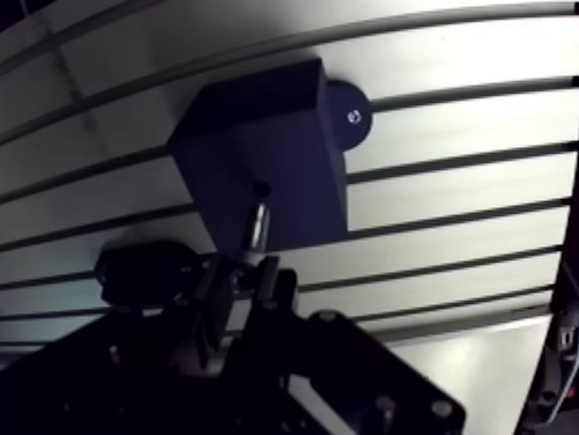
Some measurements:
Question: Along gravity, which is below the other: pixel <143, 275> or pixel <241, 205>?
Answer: Pixel <143, 275>.

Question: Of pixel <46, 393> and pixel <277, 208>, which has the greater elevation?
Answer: Pixel <46, 393>.

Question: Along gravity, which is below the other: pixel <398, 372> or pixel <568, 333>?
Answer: Pixel <568, 333>.

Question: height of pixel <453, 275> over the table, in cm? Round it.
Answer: 0 centimeters.

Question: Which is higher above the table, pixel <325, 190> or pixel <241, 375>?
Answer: Pixel <241, 375>.

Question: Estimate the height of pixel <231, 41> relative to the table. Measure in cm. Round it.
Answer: 0 centimeters.

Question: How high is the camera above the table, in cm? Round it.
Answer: 25 centimeters.

